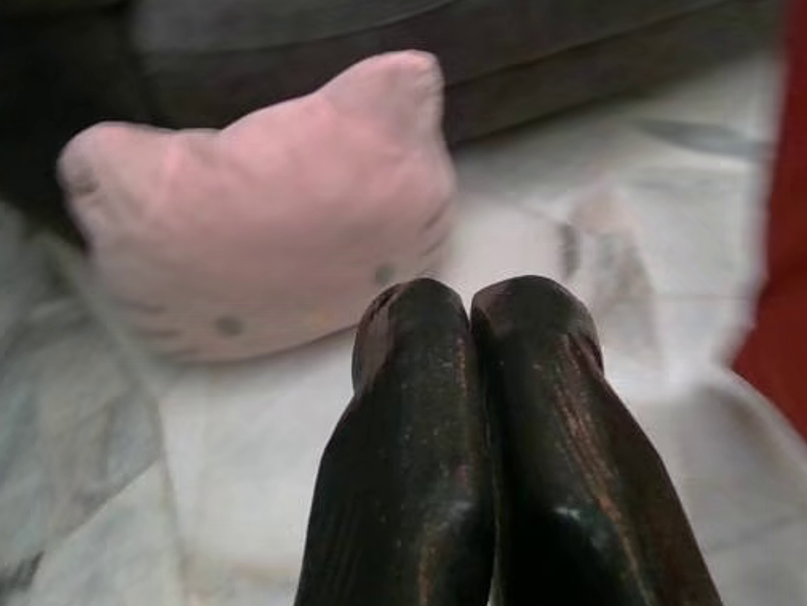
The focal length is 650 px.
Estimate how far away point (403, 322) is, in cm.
7.7
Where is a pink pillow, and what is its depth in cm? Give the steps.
Position in the image: (248, 237)
Edge pixels: (93, 260), (453, 172)
Apparent span = √((453 - 93)² + (260 - 172)²) = 371 px
Actual span ≈ 41.7 cm
Depth = focal length × actual span / apparent span = 650 × 41.7 / 371 = 73.1 cm
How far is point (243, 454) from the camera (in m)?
0.793
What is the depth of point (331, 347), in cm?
86.8
